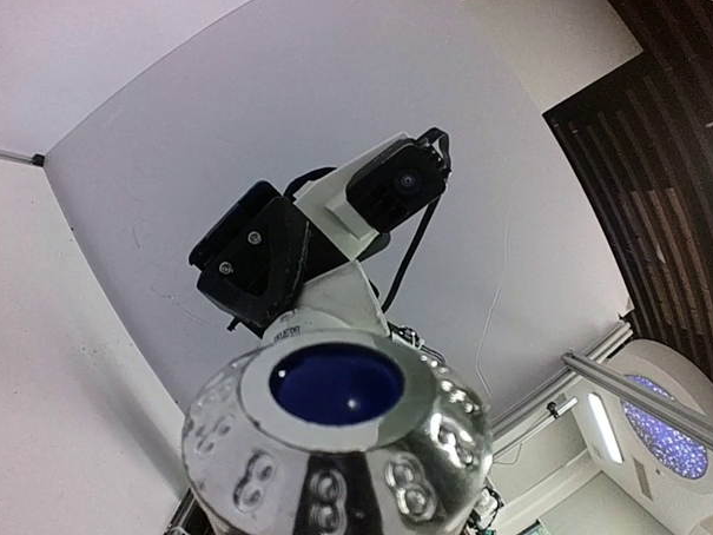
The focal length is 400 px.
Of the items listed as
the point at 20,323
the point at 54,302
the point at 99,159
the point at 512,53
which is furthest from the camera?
the point at 512,53

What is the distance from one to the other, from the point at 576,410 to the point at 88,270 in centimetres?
565.0

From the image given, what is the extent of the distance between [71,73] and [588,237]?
43.49 inches

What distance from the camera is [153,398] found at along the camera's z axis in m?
0.661

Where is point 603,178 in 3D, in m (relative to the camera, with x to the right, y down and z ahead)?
(1.619, -0.573, 2.238)

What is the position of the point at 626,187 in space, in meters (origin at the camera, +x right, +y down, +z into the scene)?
(1.676, -0.485, 2.072)

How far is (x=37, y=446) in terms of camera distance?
0.351 meters

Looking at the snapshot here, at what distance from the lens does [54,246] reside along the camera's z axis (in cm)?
60.3

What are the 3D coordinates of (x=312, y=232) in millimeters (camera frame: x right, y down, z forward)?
(-22, -18, 205)

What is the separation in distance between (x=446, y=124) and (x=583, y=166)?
2173 mm

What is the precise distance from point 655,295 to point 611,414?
2240mm

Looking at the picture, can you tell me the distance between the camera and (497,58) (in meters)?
0.748

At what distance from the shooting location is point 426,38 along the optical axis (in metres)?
0.738

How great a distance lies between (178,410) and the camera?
0.718 m

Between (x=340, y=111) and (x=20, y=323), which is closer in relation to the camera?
(x=20, y=323)

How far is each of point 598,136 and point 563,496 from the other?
5.352 metres

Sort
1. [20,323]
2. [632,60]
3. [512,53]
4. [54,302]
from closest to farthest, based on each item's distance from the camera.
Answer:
[20,323] < [54,302] < [512,53] < [632,60]

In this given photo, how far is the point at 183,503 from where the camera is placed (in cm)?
54.3

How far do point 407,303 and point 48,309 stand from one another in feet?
2.115

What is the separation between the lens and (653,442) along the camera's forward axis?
256.3 cm

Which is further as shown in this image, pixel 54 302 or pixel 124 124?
pixel 124 124

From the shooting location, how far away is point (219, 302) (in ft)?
0.578

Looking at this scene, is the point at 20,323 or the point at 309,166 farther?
the point at 309,166
